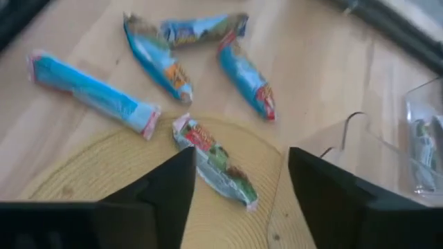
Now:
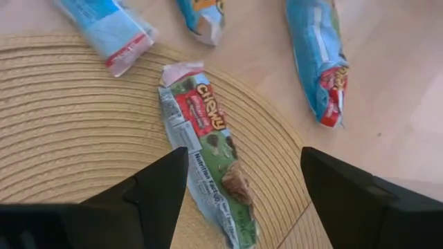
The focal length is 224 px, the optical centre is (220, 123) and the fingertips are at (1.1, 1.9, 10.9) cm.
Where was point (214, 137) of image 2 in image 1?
[212, 149]
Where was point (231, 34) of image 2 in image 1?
[197, 91]
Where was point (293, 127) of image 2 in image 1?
[253, 128]
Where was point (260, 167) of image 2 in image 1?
[243, 156]
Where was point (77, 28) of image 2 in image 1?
[120, 121]
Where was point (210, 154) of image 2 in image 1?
[214, 158]
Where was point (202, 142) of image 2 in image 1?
[207, 154]
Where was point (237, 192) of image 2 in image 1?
[236, 173]
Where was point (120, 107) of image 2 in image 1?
[156, 154]
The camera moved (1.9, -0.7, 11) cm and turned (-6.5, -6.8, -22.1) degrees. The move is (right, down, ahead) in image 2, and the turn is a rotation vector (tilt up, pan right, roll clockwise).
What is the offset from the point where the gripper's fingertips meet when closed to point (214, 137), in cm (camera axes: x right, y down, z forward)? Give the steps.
Match in image 1: (212, 149)
Lens distortion: small, but the shift is too small to rely on once the turn is undone
Depth by eye ~ 13.6 cm
Right of the camera = (x - centre x) * depth / focal length = (214 - 220) * 13.6 / 224 = -0.4 cm
Down from the camera = (y - centre y) * depth / focal length = (137 - 123) * 13.6 / 224 = 0.8 cm
From the fingertips = (right, down, depth) - fingertips = (-0.4, 0.8, 13.6) - (1.1, 1.9, 10.9) = (-1.5, -1.1, 2.7) cm
Is that point where the fingertips would close? no
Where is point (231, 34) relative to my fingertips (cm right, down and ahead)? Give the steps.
Match in image 1: (197, 91)
Lens distortion: small
Without the rotation = (197, 91) rotated by (6.5, 6.8, 22.1) degrees = (242, 64)
Shift in y = 64 - 34 = 30 px
Pixels from centre = 64 - 123 = -59 px
Depth = (focal length * move down - pixels from centre * move ahead) / shift = (224 * (-0.7) - (-59) * 11) / 30 = (-156.8 - (-649)) / 30 = 492.2 / 30 = 16.4 cm
Right of the camera = (x - centre x) * depth / focal length = (231 - 220) * 16.4 / 224 = 0.8 cm
Down from the camera = (y - centre y) * depth / focal length = (34 - 123) * 16.4 / 224 = -6.5 cm
From the fingertips = (right, down, depth) - fingertips = (0.8, -6.5, 16.4) - (1.1, 1.9, 10.9) = (-0.3, -8.4, 5.5) cm
Is that point where the fingertips would close? no
